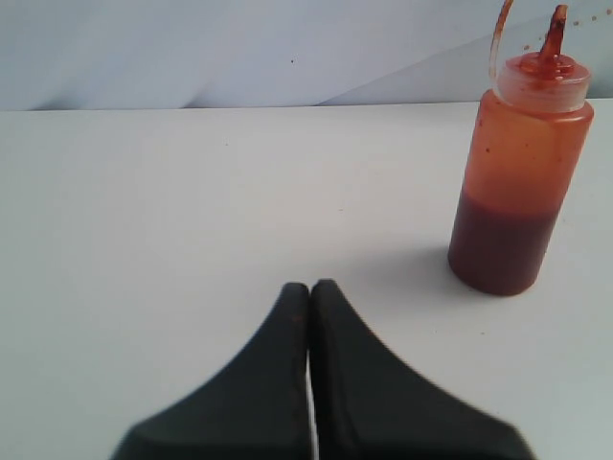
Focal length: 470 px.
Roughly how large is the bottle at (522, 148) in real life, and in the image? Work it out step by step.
Physical span ≈ 19.5 cm
Endpoints: (474, 287), (563, 31)
Span in the image = √((563 − 474)² + (287 − 31)²) = 271 px
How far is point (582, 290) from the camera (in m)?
0.379
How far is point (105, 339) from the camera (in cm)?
33.9
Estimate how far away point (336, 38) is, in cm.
65.7
